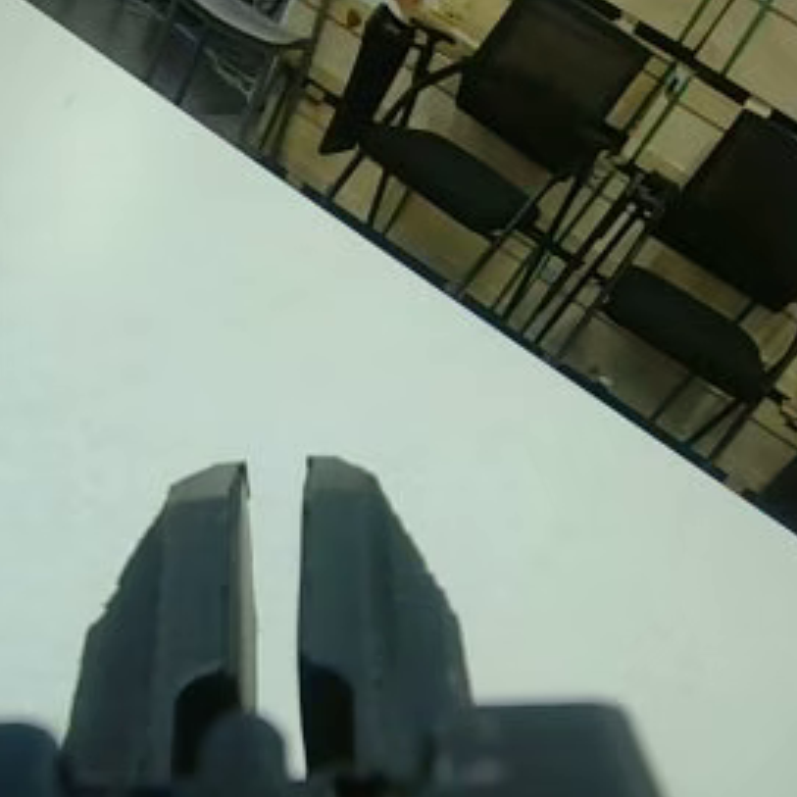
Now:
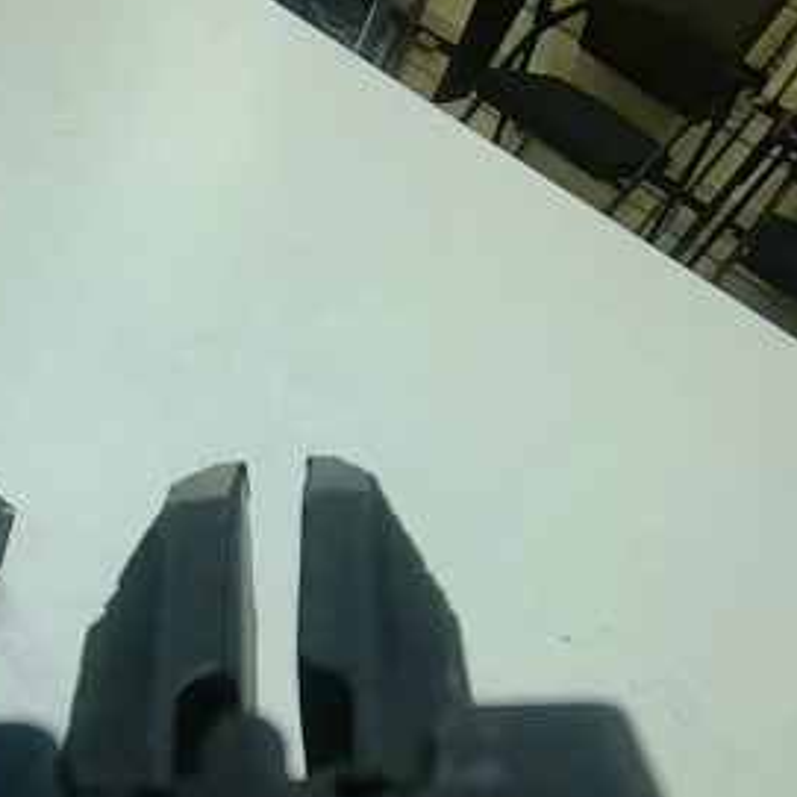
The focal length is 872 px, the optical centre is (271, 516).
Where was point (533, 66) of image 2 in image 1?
[413, 122]
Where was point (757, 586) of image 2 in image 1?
[518, 628]
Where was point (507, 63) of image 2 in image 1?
[388, 118]
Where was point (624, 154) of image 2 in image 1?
[497, 207]
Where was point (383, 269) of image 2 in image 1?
[203, 339]
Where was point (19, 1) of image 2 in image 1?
out of view
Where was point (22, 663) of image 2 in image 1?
out of view
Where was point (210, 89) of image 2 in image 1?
[51, 164]
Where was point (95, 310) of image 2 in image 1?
out of view
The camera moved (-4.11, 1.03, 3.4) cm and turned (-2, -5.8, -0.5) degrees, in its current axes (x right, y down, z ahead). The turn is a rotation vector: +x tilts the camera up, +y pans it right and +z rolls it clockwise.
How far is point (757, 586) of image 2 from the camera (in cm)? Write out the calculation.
In image 1: (518, 628)
Lens distortion: small
Corrected for the turn = (518, 628) rotated by (2, 5.8, 0.5) degrees = (614, 603)
Disparity in x = 614 - 757 = -143 px
Pixels from centre = 614 - 271 = 343 px
Depth = (focal length * move right - pixels from centre * move ahead) / disparity = (872 * (-4.11) - 343 * 3.4) / (-143) = (-3583.92 - 1166.2) / (-143) = -4750.12 / (-143) = 33.2 cm
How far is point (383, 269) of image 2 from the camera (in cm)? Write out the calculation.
In image 1: (203, 339)
Lens distortion: small
Corrected for the turn = (203, 339) rotated by (2, 5.8, 0.5) degrees = (293, 307)
Disparity in x = 293 - 383 = -90 px
Pixels from centre = 293 - 271 = 22 px
Depth = (focal length * move right - pixels from centre * move ahead) / disparity = (872 * (-4.11) - 22 * 3.4) / (-90) = (-3583.92 - 74.8) / (-90) = -3658.72 / (-90) = 40.7 cm
